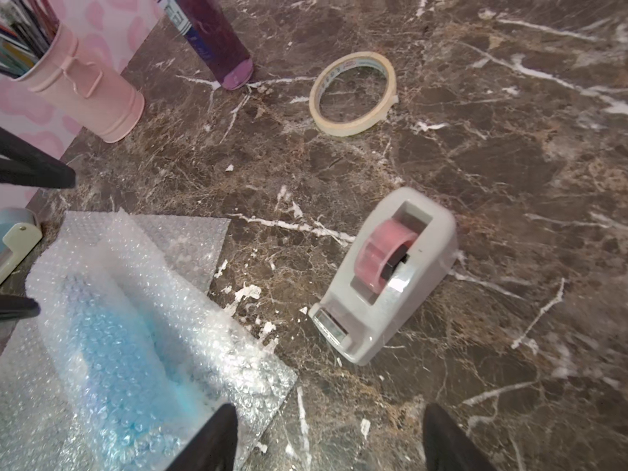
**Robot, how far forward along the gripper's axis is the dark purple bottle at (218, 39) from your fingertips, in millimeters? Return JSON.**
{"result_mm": 331}

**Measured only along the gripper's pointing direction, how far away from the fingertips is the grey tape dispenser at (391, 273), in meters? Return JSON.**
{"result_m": 0.099}

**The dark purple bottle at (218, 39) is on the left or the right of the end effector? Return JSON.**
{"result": "left"}

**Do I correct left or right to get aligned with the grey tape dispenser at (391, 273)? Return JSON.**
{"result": "right"}

